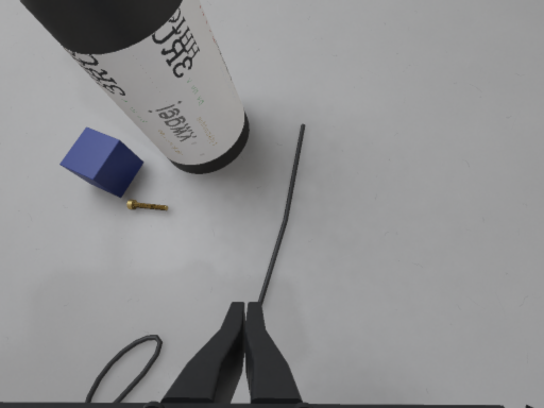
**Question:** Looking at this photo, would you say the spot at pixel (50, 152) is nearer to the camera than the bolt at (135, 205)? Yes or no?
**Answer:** No

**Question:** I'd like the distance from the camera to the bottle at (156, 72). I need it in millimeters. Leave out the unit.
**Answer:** 162

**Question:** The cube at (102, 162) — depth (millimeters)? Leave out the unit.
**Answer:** 233

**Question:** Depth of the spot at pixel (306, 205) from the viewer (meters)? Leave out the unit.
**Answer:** 0.229

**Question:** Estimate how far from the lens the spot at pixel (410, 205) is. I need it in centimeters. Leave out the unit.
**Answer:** 21.7

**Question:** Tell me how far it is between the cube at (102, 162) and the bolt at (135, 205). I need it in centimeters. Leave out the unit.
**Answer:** 3.7

